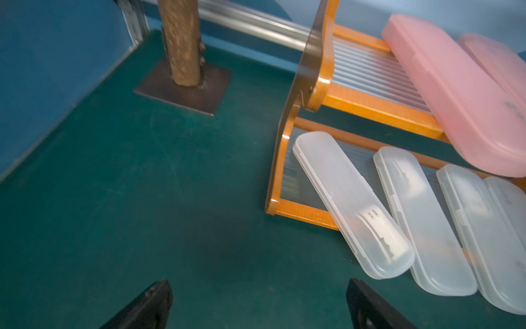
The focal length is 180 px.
1. How much up or down, in end-effector terms, separates the jaws' aim from the pink pencil case at pixel (474, 108), in millimetres? No need to be exact.
up 67
2. Left or right: which way must the jaws travel to line up with the pink pencil case at pixel (474, 108)?
right
3. How far left or right should I steer the arm to line up with the labelled case at pixel (379, 243), in millimetres? No need to be exact.
right 139
4. In the direction the gripper is pointing, how far off is the labelled case at pixel (379, 243), in millimetres? No need to be exact. Just the number.
96
